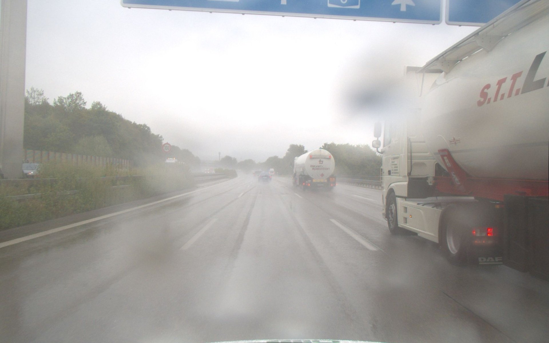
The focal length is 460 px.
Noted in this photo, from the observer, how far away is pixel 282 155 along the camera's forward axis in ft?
118

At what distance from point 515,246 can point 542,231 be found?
105cm

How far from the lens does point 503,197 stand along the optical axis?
6.89m

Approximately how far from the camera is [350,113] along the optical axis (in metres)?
15.0

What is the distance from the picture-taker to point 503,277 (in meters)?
6.31

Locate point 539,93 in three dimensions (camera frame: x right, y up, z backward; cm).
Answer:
(308, 84, -546)

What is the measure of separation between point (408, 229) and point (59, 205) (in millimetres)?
10677

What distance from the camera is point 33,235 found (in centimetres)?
1222

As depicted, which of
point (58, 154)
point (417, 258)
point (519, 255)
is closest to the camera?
point (519, 255)

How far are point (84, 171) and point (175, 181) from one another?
55.7 feet

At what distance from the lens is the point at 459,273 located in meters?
6.61

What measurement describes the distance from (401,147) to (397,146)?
46 centimetres

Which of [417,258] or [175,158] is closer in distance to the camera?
[417,258]

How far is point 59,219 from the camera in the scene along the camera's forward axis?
45.7 ft

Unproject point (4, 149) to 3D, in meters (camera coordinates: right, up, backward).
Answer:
(-8.43, 0.57, -14.15)

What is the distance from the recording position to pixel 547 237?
6.16m

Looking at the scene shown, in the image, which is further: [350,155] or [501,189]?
[350,155]

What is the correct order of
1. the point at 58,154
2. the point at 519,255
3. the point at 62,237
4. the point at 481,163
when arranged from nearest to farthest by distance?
the point at 519,255 → the point at 481,163 → the point at 62,237 → the point at 58,154

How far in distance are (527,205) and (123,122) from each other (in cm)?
3243

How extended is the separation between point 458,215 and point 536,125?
8.07 ft

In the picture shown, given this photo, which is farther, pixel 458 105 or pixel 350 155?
pixel 350 155

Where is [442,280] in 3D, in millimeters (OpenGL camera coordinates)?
(2376, -1547, -6708)

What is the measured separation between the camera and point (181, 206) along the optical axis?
117ft
